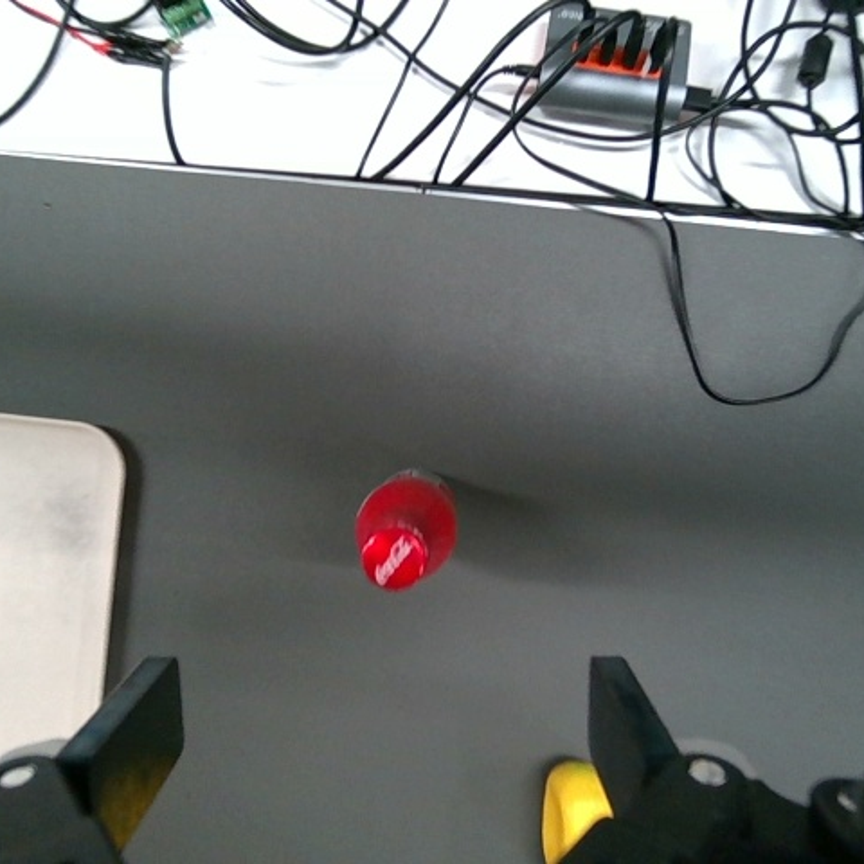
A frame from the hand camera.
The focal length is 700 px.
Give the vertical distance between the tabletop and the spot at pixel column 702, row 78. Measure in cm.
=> Its height is 0.0cm.
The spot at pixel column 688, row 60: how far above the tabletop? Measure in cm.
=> Its height is 1.7cm.
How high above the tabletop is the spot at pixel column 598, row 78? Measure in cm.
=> It's 1.8cm up.
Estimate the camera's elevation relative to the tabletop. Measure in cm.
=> It's 46.3cm up.
